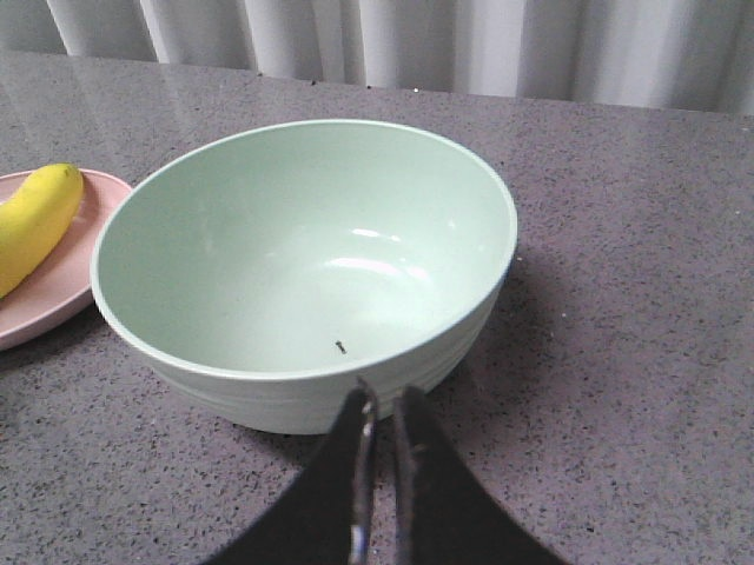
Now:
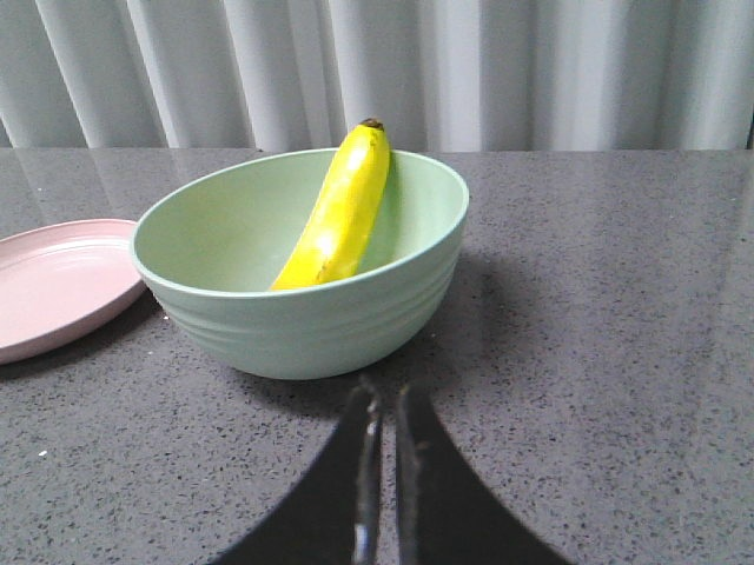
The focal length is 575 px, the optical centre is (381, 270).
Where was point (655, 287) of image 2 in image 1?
[716, 315]
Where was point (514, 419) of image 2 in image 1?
[545, 495]
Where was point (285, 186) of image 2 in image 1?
[288, 162]
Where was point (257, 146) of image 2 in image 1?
[258, 68]
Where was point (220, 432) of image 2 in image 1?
[204, 479]
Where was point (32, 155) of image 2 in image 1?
[4, 61]
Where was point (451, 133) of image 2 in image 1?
[483, 71]
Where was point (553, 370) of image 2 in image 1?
[593, 426]
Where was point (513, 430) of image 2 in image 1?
[543, 511]
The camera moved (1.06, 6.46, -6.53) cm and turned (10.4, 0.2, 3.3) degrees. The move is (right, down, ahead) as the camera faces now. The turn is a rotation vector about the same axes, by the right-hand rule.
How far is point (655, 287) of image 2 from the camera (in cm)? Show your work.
In image 1: (716, 315)
Lens distortion: small
With the camera's turn undone = (716, 315) rotated by (-10.4, -0.2, -3.3) degrees = (728, 402)
Shift in y = 402 - 287 = 115 px
Pixels from centre = 402 - 270 = 132 px
Depth = (focal length * move down - pixels from centre * move ahead) / shift = (575 * 6.46 - 132 * (-6.53)) / 115 = (3714.5 - (-861.96)) / 115 = 4576.46 / 115 = 39.8 cm
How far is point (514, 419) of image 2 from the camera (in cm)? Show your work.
In image 1: (545, 495)
Lens distortion: small
With the camera's turn undone = (545, 495) rotated by (-10.4, -0.2, -3.3) degrees = (575, 615)
Shift in y = 615 - 419 = 196 px
Pixels from centre = 615 - 270 = 345 px
Depth = (focal length * move down - pixels from centre * move ahead) / shift = (575 * 6.46 - 345 * (-6.53)) / 196 = (3714.5 - (-2252.85)) / 196 = 5967.35 / 196 = 30.4 cm
